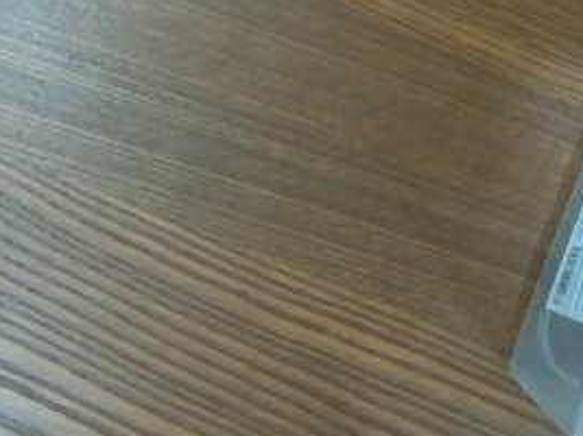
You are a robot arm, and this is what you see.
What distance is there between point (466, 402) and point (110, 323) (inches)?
6.5

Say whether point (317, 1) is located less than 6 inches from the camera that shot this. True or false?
False.

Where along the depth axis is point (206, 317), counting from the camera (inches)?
12.5

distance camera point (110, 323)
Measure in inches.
12.5

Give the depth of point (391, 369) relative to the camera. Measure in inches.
12.8

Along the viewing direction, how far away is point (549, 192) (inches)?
12.7

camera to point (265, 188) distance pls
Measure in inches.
12.4

